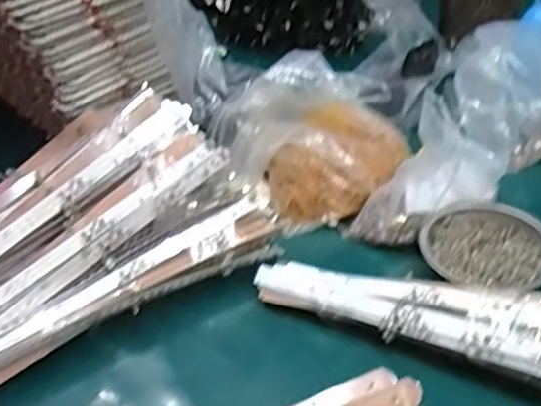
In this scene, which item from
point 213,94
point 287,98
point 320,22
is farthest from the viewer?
point 320,22

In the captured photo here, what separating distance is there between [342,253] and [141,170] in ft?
0.753

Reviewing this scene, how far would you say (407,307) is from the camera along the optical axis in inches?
20.15

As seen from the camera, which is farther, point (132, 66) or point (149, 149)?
point (132, 66)

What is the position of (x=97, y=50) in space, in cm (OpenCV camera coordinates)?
(-22.6, -20.0, 79.2)

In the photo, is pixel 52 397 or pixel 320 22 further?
pixel 320 22

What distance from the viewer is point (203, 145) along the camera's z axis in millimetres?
590

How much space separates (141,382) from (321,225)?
26.2 cm

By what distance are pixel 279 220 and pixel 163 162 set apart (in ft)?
0.513

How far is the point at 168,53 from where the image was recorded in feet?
2.689

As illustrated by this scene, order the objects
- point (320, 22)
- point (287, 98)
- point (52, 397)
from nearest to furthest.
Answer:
point (52, 397), point (287, 98), point (320, 22)

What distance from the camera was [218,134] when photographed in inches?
29.20

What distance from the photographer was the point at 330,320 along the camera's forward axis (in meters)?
0.539

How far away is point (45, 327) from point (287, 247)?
26.6cm

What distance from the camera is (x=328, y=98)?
0.701 m

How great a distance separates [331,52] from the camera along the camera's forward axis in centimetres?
102.7

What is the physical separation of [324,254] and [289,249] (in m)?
0.040

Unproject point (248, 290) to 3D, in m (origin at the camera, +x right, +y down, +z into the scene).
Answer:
(-0.022, 0.086, 0.596)

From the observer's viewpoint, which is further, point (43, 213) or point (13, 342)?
point (43, 213)

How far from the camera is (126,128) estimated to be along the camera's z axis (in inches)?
24.74

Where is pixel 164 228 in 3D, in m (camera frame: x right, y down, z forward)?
(-0.105, 0.025, 0.596)

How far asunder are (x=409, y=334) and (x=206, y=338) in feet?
0.605

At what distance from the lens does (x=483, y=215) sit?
624 millimetres
